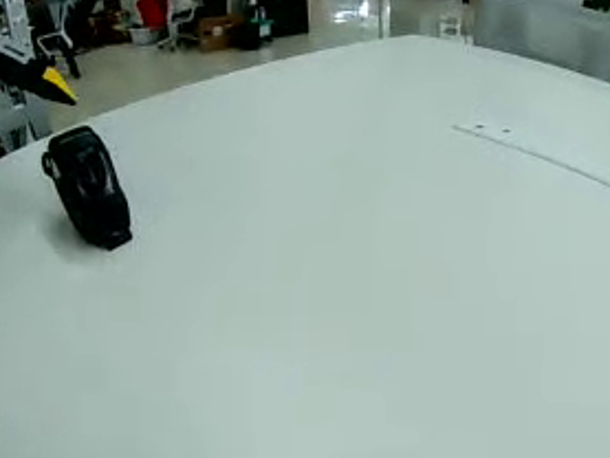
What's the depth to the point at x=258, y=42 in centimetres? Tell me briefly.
It's about 430.8 centimetres away.
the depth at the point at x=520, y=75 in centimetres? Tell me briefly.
The point at x=520, y=75 sits about 82.0 centimetres away.
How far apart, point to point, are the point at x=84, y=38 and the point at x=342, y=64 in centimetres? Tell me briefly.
Around 528.4 centimetres.
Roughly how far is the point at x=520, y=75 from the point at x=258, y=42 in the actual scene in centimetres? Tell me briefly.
About 390.4 centimetres.
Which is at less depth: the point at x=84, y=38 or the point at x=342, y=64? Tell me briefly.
Looks like the point at x=342, y=64.
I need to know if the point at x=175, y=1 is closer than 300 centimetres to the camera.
No.
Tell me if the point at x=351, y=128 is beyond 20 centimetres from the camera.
Yes.
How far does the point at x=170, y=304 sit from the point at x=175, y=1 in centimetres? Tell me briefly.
Straight line: 501.4 centimetres.
